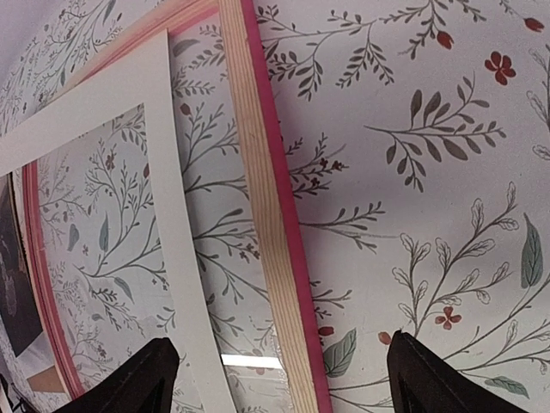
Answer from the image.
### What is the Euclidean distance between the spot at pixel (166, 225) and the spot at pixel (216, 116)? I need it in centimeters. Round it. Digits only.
8

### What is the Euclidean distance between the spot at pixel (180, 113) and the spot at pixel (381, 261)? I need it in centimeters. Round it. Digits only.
15

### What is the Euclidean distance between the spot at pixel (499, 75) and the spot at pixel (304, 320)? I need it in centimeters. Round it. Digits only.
16

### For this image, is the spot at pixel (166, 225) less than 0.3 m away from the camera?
Yep.

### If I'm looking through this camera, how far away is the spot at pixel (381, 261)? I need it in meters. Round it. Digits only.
0.13

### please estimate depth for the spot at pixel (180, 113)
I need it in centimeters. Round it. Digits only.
17

